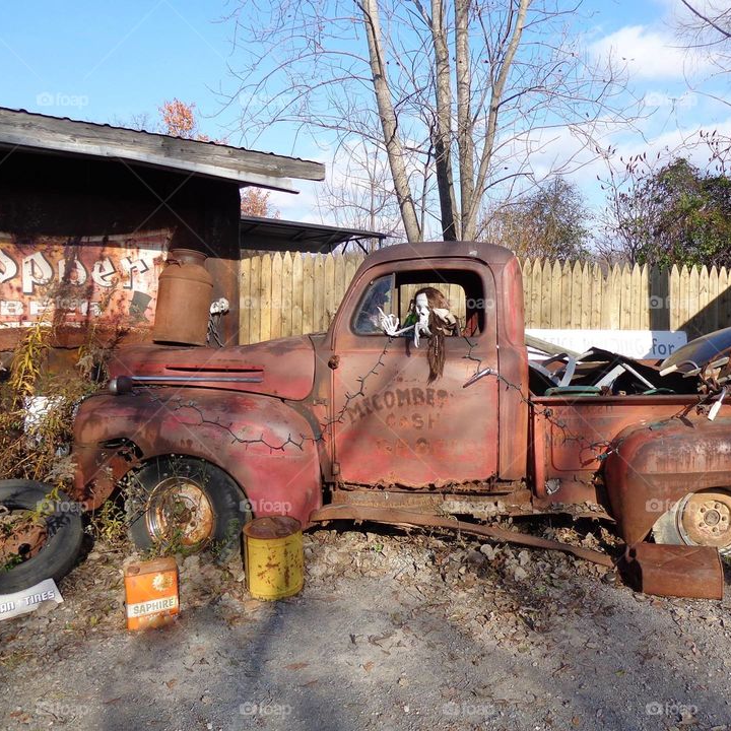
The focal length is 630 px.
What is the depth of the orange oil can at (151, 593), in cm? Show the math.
Opposite edges: (153, 559), (153, 628)
True size ≈ 36.9 cm
Size in the image = 628 - 559 = 69 px
Depth = focal length · true size / size in the image = 630 · 36.9 / 69 = 336.9 cm
